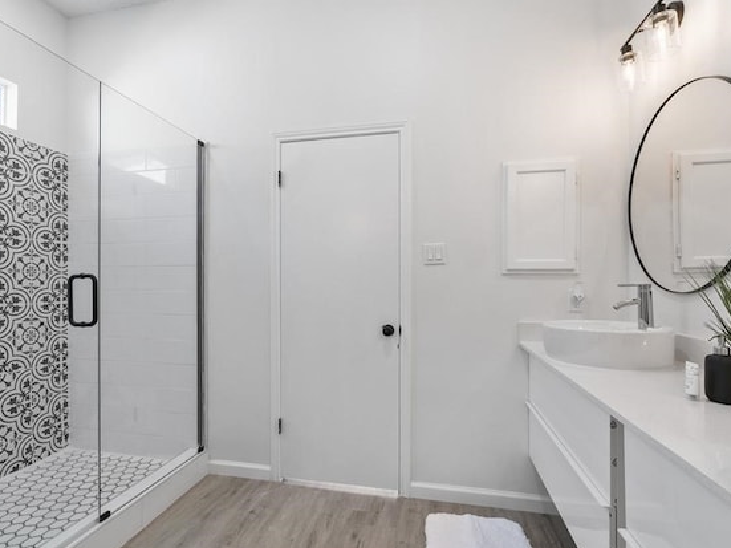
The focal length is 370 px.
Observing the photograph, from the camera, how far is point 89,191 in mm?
1995

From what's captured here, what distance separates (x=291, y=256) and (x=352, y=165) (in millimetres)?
619

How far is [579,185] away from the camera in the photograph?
6.36 feet

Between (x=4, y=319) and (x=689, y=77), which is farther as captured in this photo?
(x=4, y=319)

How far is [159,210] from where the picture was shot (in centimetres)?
216

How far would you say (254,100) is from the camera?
219cm

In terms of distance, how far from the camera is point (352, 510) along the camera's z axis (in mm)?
1879

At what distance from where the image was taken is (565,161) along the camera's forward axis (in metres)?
1.93

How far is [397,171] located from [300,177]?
0.55 m

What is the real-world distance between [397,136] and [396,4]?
0.73 meters

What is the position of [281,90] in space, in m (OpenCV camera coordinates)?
(-0.50, -1.08, 2.16)

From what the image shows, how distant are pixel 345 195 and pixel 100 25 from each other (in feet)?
6.92

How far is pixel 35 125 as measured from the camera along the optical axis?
207cm

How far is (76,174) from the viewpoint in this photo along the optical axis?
2.04 metres

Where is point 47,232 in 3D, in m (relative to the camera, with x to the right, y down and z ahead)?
(-1.80, -0.23, 2.00)

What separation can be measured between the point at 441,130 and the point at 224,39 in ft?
4.74

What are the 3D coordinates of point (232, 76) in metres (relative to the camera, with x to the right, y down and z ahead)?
(-0.81, -1.20, 2.22)

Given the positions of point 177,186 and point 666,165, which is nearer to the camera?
point 666,165

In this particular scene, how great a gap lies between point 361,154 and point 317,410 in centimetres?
145

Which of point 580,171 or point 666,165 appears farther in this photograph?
point 580,171

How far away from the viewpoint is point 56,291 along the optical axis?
1995 mm
